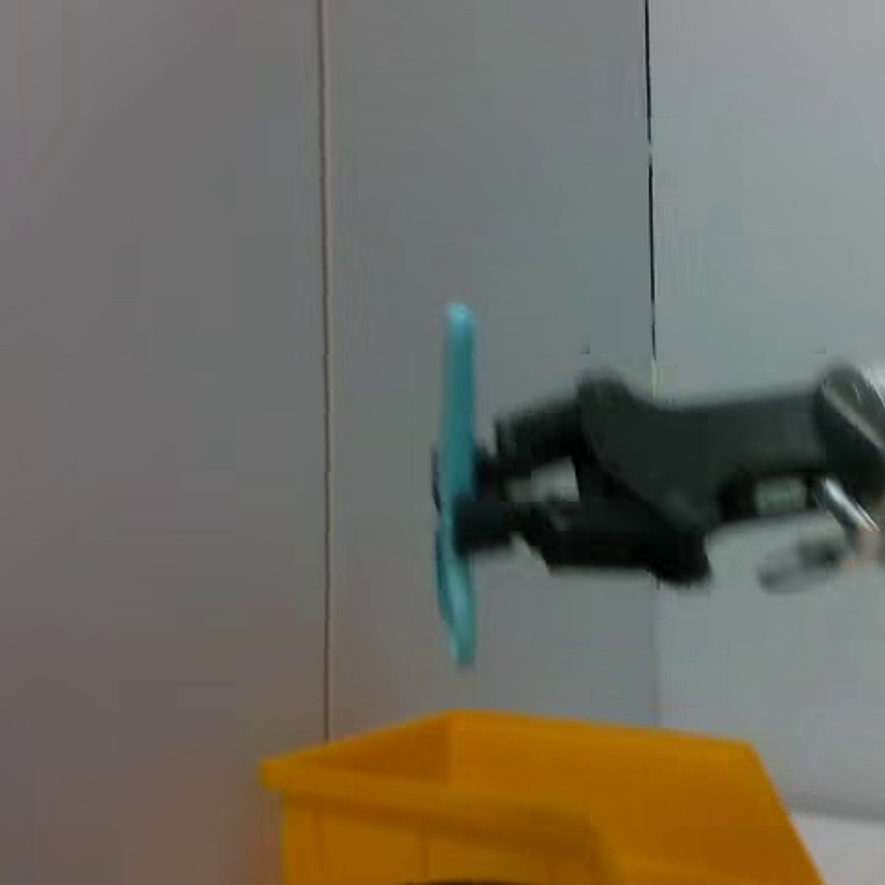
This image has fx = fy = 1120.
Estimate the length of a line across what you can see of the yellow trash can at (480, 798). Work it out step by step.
Real size ≈ 22.5 cm
Edge pixels: (283, 798), (777, 798)
Apparent size = 777 − 283 = 494 px
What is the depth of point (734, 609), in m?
0.90
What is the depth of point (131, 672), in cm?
48.4
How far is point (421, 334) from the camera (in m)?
0.67
